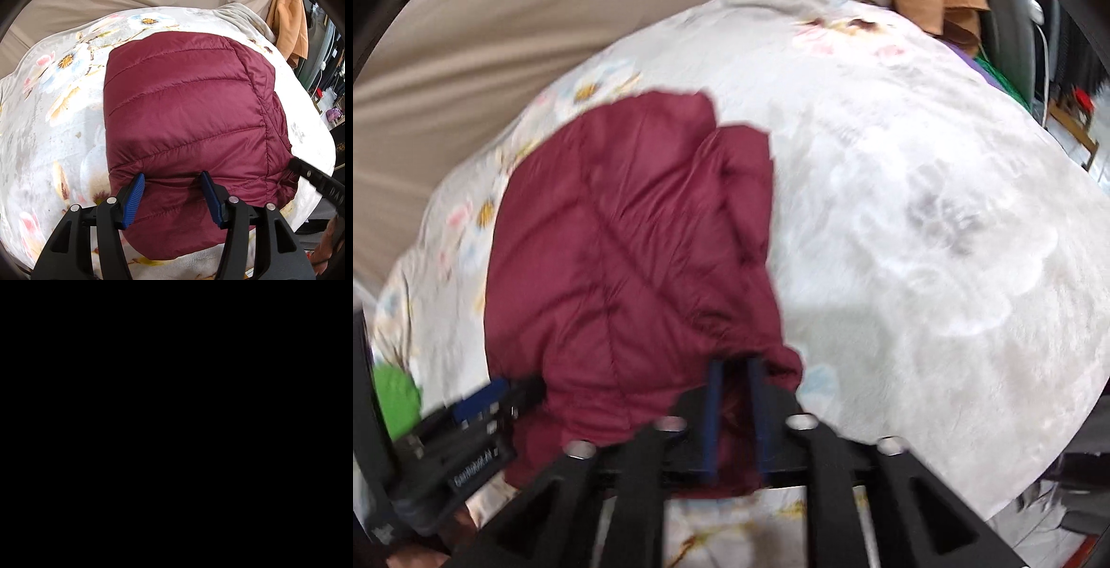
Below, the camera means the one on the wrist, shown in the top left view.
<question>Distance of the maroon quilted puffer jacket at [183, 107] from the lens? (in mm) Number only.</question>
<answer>114</answer>
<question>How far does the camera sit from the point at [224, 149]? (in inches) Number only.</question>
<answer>4.4</answer>
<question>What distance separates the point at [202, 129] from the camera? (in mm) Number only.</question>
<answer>113</answer>
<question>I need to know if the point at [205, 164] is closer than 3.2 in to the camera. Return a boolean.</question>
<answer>False</answer>
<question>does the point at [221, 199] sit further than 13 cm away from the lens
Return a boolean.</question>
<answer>False</answer>
